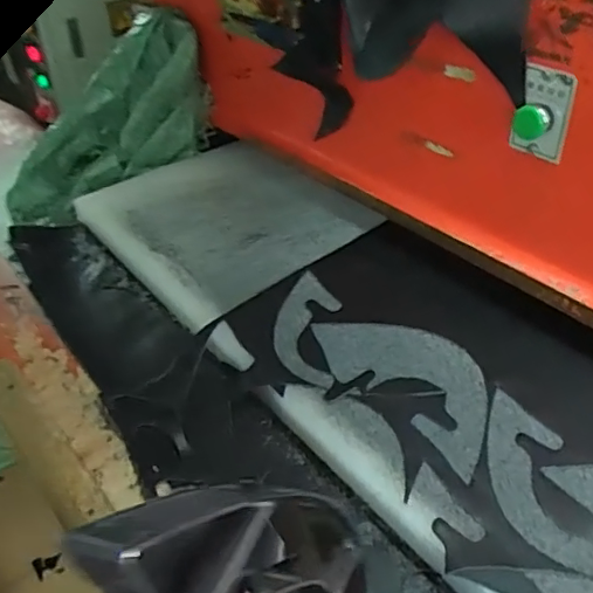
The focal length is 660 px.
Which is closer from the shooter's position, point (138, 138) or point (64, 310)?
point (64, 310)

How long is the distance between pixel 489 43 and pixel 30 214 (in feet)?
2.302

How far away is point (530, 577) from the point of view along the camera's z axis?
1.730 ft

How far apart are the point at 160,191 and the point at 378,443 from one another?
510 millimetres

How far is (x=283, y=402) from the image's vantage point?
0.673 meters

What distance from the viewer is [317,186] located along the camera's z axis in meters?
0.913

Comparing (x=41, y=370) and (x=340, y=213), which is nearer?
(x=41, y=370)

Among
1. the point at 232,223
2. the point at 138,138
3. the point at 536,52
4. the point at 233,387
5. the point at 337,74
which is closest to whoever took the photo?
the point at 536,52

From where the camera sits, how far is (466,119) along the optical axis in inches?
28.80

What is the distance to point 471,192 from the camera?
2.503 ft

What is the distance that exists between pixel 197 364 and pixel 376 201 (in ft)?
1.064

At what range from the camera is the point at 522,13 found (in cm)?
62.6

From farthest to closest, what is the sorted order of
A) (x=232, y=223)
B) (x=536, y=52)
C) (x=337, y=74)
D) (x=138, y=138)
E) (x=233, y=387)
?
(x=138, y=138)
(x=232, y=223)
(x=337, y=74)
(x=233, y=387)
(x=536, y=52)

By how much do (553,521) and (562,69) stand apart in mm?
409

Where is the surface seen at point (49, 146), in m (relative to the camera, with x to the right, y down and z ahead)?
(-0.368, -0.223, 0.983)

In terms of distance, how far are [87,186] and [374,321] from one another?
1.597 ft

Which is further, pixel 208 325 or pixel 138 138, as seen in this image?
pixel 138 138

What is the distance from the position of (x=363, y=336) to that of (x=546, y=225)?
232 mm

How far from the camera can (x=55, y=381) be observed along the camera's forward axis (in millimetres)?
715

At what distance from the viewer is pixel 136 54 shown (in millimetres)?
949

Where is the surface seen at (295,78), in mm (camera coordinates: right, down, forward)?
(-2, -293, 888)

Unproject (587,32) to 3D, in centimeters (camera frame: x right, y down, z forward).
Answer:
(26.3, -23.9, 59.5)

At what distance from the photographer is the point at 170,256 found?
0.843 metres
